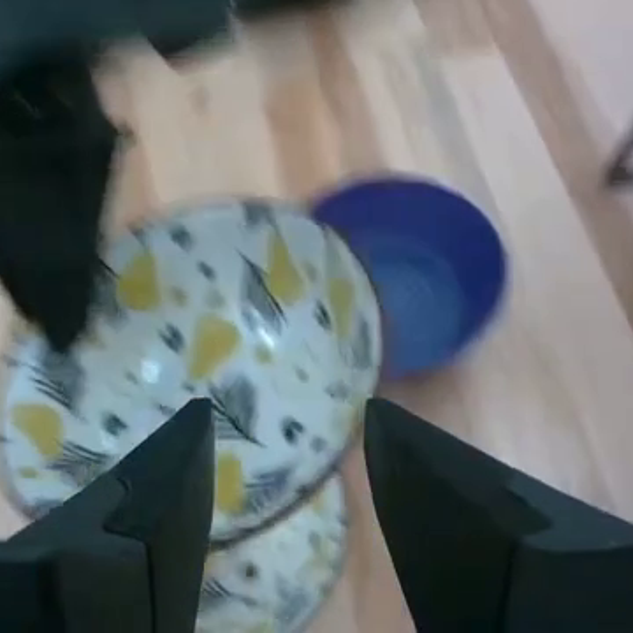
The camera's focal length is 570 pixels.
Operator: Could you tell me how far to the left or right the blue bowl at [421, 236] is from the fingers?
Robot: Right 9.8 cm.
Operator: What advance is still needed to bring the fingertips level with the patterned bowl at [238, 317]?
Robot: 8.8 cm.
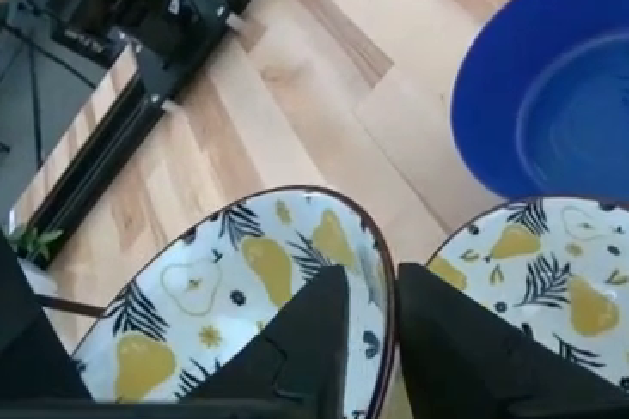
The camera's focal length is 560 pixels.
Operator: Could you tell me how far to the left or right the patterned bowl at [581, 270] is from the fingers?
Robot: Right 9.8 cm.
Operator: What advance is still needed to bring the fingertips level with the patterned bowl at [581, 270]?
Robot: 11.2 cm.
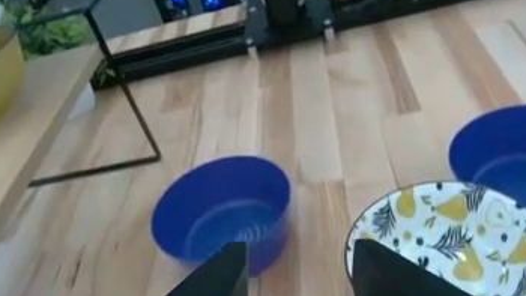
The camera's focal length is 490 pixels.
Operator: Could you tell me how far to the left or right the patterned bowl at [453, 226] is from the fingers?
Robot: Right 12.7 cm.
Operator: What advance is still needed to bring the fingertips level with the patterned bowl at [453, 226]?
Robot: 22.0 cm.
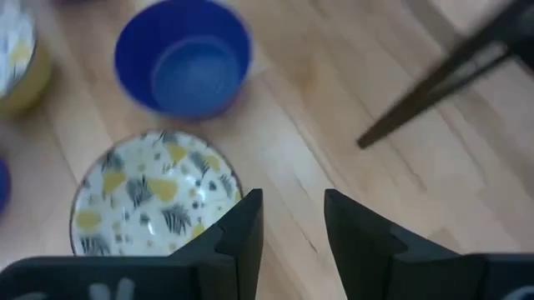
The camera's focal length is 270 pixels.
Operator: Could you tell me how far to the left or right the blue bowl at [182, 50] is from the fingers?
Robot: Left 9.8 cm.
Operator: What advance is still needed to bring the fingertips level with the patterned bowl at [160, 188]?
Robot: 11.1 cm.
